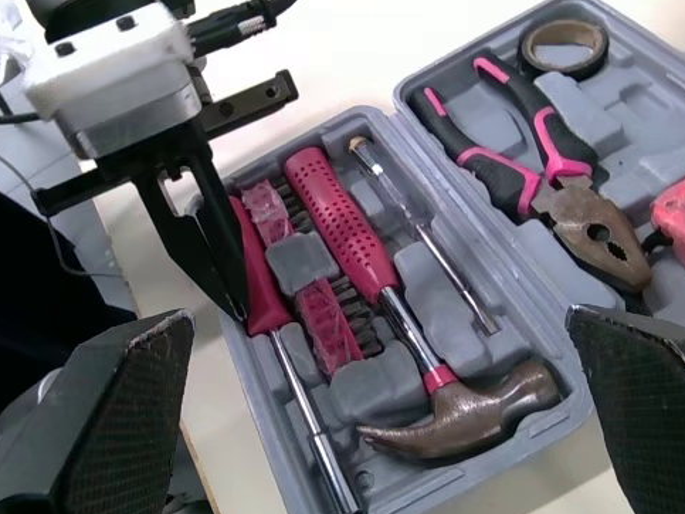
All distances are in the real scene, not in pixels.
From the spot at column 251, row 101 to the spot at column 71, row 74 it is 101 mm.
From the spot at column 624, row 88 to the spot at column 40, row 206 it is 272 mm.
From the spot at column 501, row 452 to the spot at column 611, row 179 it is 130 mm.
